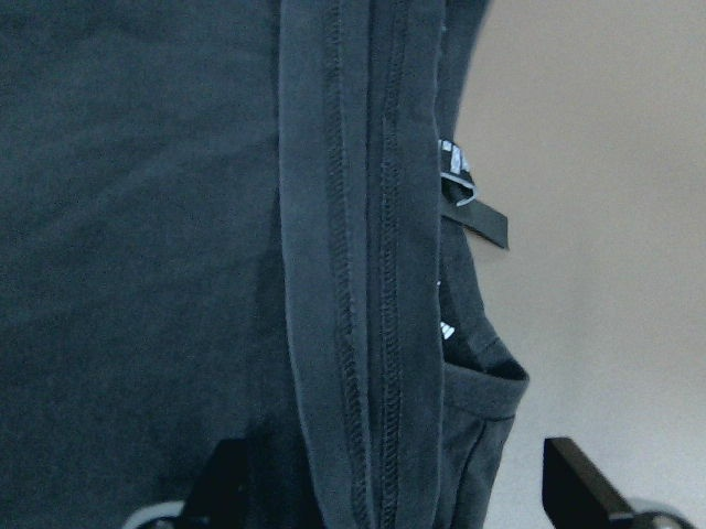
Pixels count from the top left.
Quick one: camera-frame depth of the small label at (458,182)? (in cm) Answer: 21.3 centimeters.
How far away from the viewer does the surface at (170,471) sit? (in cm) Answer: 15.0 centimeters.
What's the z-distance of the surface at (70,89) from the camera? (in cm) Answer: 17.0 centimeters.
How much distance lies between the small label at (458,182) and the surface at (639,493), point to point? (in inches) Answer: 5.9 inches.
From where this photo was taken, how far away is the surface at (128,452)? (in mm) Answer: 148 millimeters.
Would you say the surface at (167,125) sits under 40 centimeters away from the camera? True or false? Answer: True.
